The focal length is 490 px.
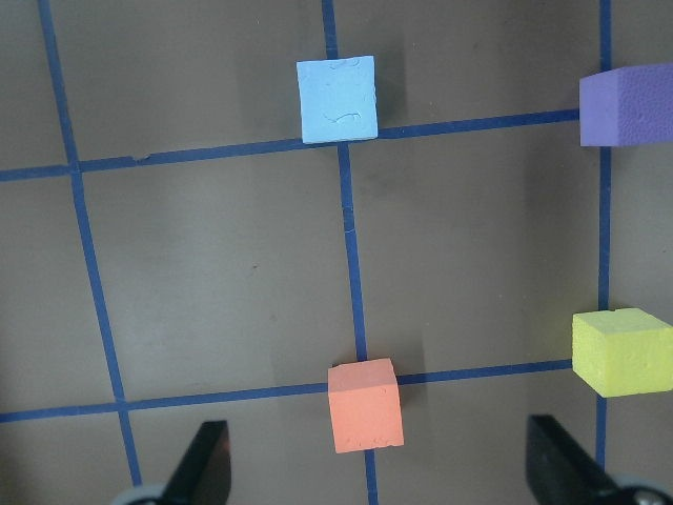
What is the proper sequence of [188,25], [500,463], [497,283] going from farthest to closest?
[500,463], [497,283], [188,25]

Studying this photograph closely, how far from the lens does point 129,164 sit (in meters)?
0.441

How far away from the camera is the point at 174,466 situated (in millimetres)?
503

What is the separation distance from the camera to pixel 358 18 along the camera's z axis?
41.8cm

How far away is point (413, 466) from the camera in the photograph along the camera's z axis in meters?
0.503

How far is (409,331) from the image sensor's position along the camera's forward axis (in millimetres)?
475

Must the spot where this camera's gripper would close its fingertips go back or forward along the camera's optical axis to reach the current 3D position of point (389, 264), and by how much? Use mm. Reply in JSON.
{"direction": "forward", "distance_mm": 302}

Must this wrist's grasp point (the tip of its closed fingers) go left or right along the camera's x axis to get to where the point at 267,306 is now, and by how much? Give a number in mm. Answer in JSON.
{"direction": "left", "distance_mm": 83}

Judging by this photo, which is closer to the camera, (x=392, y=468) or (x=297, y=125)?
(x=297, y=125)

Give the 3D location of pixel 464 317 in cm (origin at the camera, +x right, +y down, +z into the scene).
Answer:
(11.8, 6.6, 47.2)

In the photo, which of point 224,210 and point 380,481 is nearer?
point 224,210

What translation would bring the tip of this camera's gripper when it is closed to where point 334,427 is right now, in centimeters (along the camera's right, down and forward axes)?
(-1.8, 9.7, 26.7)

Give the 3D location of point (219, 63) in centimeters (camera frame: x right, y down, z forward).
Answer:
(-10.8, -16.2, 42.5)

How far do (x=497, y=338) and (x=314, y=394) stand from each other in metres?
0.189

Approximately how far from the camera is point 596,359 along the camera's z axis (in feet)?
1.414

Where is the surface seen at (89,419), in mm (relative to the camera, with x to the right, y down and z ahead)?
(-257, 173, 492)

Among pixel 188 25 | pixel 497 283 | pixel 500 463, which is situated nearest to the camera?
pixel 188 25

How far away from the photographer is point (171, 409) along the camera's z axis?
1.607 ft

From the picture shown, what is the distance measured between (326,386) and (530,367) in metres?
0.204

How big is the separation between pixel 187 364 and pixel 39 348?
14.6 cm

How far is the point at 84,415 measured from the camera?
0.491m

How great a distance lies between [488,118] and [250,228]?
9.38 inches

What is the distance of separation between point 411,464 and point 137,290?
327mm

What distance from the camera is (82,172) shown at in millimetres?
442

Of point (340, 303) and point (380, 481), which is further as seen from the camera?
point (380, 481)

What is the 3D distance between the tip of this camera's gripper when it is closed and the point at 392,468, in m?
0.385

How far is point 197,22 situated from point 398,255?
27.1cm
